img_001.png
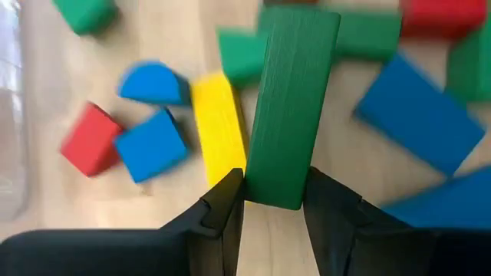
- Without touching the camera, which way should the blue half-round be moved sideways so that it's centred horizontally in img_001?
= right
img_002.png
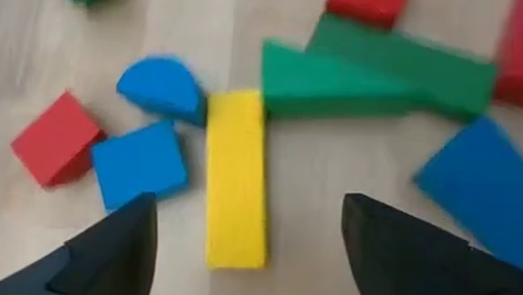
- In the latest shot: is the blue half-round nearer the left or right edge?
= left
